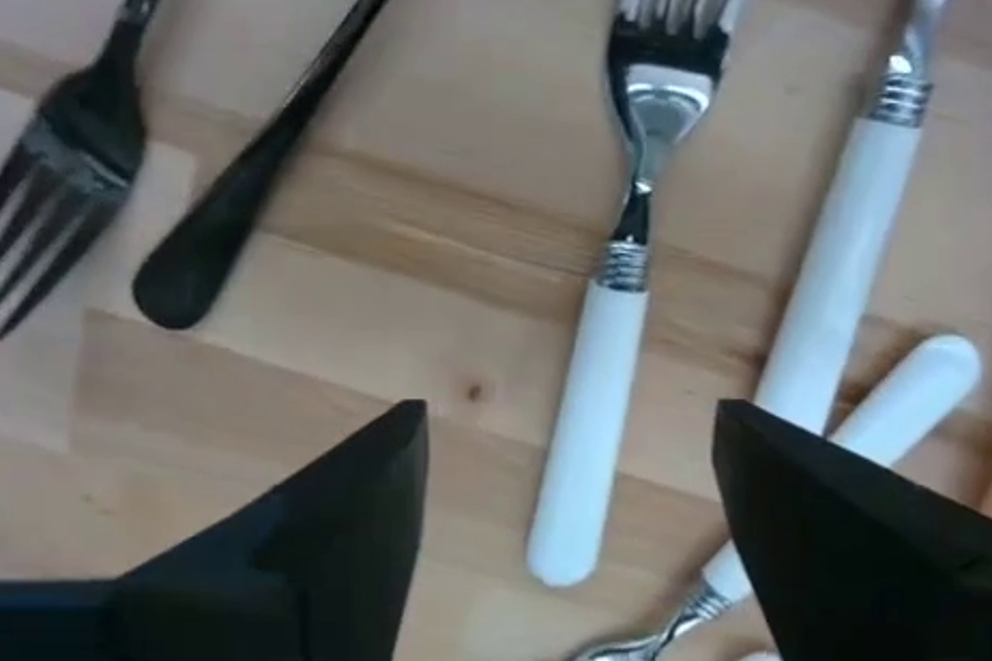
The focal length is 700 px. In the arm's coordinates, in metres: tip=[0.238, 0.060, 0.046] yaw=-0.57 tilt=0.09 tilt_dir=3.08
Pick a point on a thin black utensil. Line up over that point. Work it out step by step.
Thin black utensil: at (65, 179)
Going straight down, the gripper lands at: (587, 308)
Gap right in the image ≈ -0.116 m
Gap up in the image ≈ 0.028 m
Image right, in the arm's axes = (cos(yaw), sin(yaw)) = (cos(-0.57), sin(-0.57)) = (0.842, -0.540)
Image up, in the arm's axes = (-sin(yaw), cos(yaw)) = (0.540, 0.842)
Move = gap right × image right + gap up × image up = -0.116 × (0.842, -0.540) + 0.028 × (0.540, 0.842) = (-0.083, 0.086) m
Target = tip + move = (0.238, 0.060) + (-0.083, 0.086) = (0.155, 0.146) m
Distance to move = √((-0.083)² + 0.086²) = 0.120 m
Lined up before the move (within 0.02 m)? 0.120 ≥ 0.02, so no
